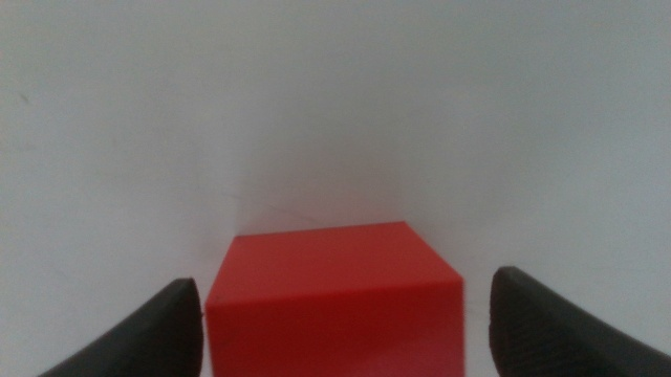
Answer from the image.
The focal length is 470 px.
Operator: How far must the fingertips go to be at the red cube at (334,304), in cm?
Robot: 2.3 centimeters
